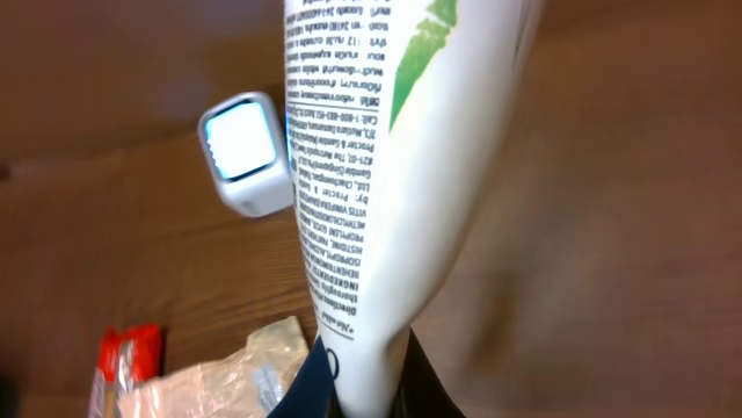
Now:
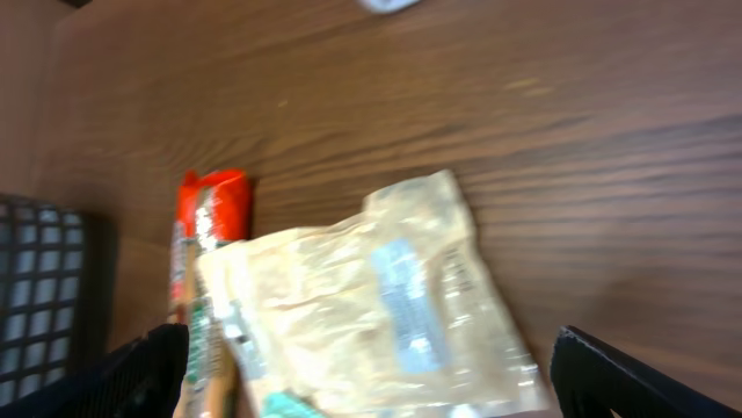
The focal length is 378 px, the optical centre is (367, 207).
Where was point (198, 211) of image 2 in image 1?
[119, 359]
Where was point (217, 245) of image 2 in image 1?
[134, 384]
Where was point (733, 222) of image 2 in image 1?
[423, 331]
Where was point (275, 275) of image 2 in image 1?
[184, 401]
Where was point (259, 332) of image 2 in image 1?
out of view
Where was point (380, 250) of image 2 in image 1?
[256, 371]
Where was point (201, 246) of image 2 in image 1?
[121, 387]
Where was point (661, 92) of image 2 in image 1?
hidden
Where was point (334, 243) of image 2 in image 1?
[226, 371]
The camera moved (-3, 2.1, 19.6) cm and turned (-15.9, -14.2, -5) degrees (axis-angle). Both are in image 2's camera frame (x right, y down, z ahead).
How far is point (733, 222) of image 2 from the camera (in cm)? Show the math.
Match in image 1: (423, 331)
Lens distortion: small
With the camera's turn undone = (423, 331) rotated by (15.9, 14.2, 5) degrees = (512, 234)
Disparity in x = 512 - 733 = -221 px
Pixels from centre = 512 - 367 = 145 px
Depth = (focal length * move right - pixels from centre * move ahead) / disparity = (378 * (-3) - 145 * 19.6) / (-221) = (-1134 - 2842) / (-221) = -3976 / (-221) = 18.0 cm
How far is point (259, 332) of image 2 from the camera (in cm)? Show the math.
Match in image 1: out of view, so can't triangulate
Depth by eye: about 30.0 cm
